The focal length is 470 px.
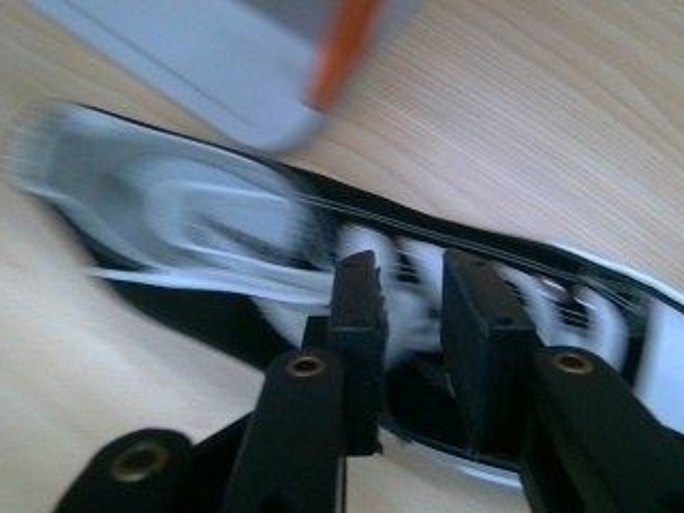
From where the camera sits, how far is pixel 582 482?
52 mm

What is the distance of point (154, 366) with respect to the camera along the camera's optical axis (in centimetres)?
19.7

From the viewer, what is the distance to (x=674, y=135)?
0.206 metres

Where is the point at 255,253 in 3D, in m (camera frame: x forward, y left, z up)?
(0.199, 0.036, 0.001)

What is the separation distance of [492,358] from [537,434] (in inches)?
0.51

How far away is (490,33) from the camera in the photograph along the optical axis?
220mm

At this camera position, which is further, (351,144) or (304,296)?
(351,144)

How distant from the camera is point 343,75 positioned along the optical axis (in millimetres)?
196

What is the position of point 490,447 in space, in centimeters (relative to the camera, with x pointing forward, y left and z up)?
(7.6, -2.5, -3.2)

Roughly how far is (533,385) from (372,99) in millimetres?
174

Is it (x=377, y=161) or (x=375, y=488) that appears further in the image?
(x=377, y=161)

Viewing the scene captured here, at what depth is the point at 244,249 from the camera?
0.656 feet

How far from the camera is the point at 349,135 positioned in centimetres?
21.3

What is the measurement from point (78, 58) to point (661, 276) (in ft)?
0.938

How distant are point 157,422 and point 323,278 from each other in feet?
0.292

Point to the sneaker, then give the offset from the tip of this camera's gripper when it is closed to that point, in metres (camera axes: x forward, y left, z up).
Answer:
(187, 214), offset (0.094, 0.083, 0.025)

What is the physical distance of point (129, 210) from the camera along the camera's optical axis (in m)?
0.207
